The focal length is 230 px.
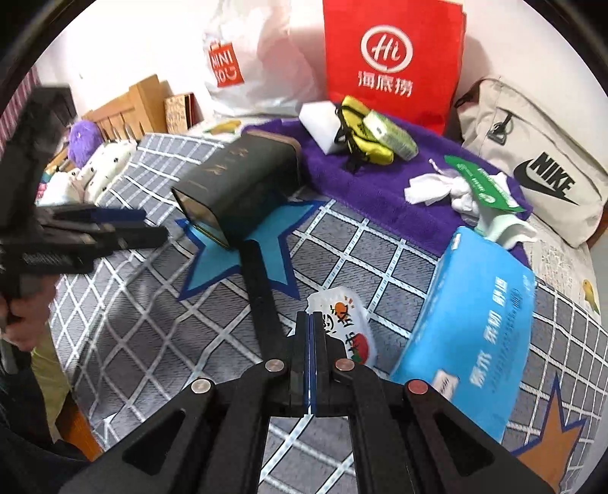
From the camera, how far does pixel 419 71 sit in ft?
0.80

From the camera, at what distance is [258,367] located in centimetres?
7.7

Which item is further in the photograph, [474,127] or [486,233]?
[474,127]

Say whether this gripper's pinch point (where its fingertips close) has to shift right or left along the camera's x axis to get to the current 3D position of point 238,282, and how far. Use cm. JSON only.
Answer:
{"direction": "left", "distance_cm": 6.4}

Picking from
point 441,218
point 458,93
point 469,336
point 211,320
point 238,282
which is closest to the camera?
point 469,336

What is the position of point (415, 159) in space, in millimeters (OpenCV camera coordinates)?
(156, -146, 296)

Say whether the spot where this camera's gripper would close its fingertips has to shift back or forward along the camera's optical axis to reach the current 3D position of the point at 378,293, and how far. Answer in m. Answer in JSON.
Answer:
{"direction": "forward", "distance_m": 0.062}

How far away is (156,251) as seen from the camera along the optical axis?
218mm

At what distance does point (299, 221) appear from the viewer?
23.8 centimetres

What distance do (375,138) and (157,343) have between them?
33.4 cm

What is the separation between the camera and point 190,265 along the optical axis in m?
0.21

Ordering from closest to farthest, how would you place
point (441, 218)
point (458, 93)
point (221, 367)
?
point (221, 367), point (441, 218), point (458, 93)

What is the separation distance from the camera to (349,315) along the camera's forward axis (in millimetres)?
141

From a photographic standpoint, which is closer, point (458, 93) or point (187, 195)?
point (187, 195)

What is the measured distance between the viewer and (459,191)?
21.5cm

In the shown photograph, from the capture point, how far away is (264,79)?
0.32 meters

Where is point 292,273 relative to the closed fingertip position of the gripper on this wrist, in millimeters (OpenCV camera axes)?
(-15, -23, 75)

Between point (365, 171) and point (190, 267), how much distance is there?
0.23m

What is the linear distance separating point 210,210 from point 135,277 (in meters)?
0.12

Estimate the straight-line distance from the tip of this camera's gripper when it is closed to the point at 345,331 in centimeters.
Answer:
2.2

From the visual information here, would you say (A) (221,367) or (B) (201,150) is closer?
(A) (221,367)

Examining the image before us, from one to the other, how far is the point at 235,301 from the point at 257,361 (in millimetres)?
56

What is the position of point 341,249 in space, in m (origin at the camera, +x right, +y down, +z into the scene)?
(0.030, -0.009, 0.218)

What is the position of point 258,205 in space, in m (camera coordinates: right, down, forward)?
(-0.049, -0.051, 0.218)

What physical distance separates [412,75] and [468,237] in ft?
0.96

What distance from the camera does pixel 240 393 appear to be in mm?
63

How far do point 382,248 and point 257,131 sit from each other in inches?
7.55
